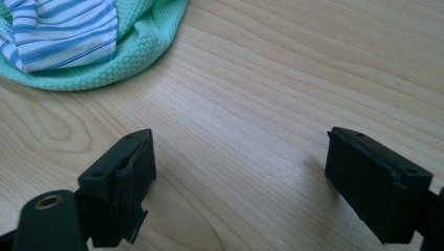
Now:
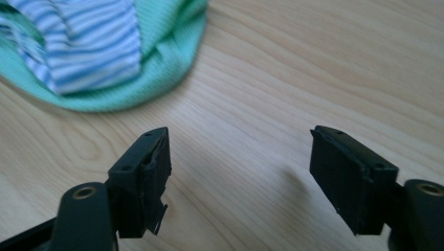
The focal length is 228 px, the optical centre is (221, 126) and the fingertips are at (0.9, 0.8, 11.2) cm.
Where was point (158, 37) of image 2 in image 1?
[136, 15]
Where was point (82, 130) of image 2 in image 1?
[52, 109]
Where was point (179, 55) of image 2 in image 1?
[158, 34]
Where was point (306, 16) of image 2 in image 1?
out of view
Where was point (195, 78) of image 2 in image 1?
[174, 57]
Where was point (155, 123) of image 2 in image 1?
[133, 103]
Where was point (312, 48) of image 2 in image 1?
[297, 26]
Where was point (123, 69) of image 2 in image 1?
[98, 47]
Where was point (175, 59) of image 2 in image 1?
[153, 37]
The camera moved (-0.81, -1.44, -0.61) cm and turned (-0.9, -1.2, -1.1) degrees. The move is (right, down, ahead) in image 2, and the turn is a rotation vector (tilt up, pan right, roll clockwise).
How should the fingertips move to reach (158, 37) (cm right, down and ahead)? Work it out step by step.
In image 1: (136, 15)
Lens distortion: small
With the camera's turn undone = (136, 15) rotated by (0.9, 1.2, 1.1) degrees = (143, 10)
Disparity in y = 10 - 37 = -27 px
Pixels from centre = 10 - 126 = -116 px
Depth = (focal length · move down - pixels from centre · move ahead) / disparity = (228 · (-1.44) - (-116) · (-0.61)) / (-27) = (-328.32 - 70.76) / (-27) = -399.08 / (-27) = 14.8 cm
Right of the camera = (x - centre x) · depth / focal length = (158 - 221) · 14.8 / 228 = -4.1 cm
Down from the camera = (y - centre y) · depth / focal length = (37 - 126) · 14.8 / 228 = -5.8 cm
From the fingertips = (right, down, depth) - fingertips = (-4.1, -5.8, 14.8) - (0.9, 0.8, 11.2) = (-5.0, -6.6, 3.6) cm
If I closed now, would that point be between the fingertips? no
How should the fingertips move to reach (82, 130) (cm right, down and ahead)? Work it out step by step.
In image 1: (52, 109)
Lens distortion: small
With the camera's turn undone = (52, 109) rotated by (0.9, 1.2, 1.1) degrees = (59, 103)
Disparity in y = 103 - 130 = -27 px
Pixels from centre = 103 - 126 = -23 px
Depth = (focal length · move down - pixels from centre · move ahead) / disparity = (228 · (-1.44) - (-23) · (-0.61)) / (-27) = (-328.32 - 14.03) / (-27) = -342.35 / (-27) = 12.7 cm
Right of the camera = (x - centre x) · depth / focal length = (82 - 221) · 12.7 / 228 = -7.7 cm
Down from the camera = (y - centre y) · depth / focal length = (130 - 126) · 12.7 / 228 = 0.2 cm
From the fingertips = (right, down, depth) - fingertips = (-7.7, 0.2, 12.7) - (0.9, 0.8, 11.2) = (-8.6, -0.6, 1.5) cm
If I closed now, would that point be between the fingertips? no
